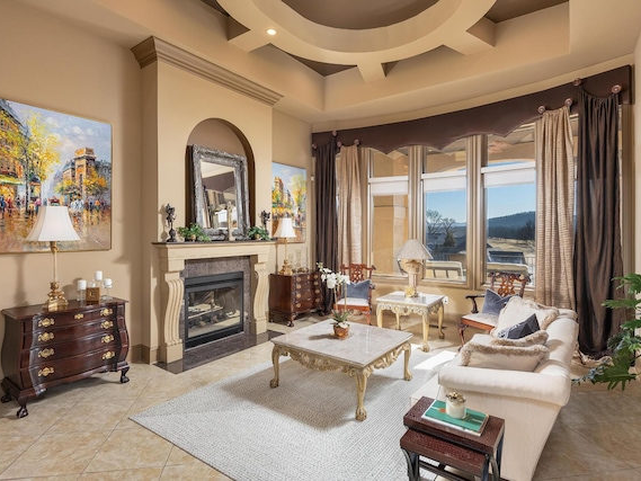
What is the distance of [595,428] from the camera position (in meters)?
2.66

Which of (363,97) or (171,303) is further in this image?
(363,97)

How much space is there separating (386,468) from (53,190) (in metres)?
3.67

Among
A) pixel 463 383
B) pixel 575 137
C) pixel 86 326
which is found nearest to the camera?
pixel 463 383

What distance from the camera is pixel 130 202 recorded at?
156 inches

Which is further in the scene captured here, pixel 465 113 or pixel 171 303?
pixel 465 113

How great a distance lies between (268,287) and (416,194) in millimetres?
2838

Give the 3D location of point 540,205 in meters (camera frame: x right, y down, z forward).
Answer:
(2.81, -0.45, 4.59)

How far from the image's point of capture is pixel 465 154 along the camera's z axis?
18.1 feet

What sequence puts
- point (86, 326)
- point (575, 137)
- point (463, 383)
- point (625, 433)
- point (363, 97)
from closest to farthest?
point (463, 383) → point (625, 433) → point (86, 326) → point (575, 137) → point (363, 97)

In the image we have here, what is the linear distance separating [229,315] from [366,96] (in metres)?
3.79

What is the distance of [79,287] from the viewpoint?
336 centimetres

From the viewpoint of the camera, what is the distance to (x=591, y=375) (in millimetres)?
2185

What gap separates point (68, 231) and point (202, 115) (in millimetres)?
2060

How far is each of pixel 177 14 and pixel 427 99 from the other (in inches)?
137

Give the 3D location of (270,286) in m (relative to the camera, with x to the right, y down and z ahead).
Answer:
(-0.80, 0.75, 5.76)

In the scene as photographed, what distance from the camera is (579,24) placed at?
3371 millimetres

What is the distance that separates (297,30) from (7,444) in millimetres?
4559

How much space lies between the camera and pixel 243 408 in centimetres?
295

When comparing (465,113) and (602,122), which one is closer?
(602,122)

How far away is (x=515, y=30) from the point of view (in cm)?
421

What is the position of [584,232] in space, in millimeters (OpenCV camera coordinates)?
(3082, -92, 4201)

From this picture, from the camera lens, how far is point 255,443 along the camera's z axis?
246 centimetres
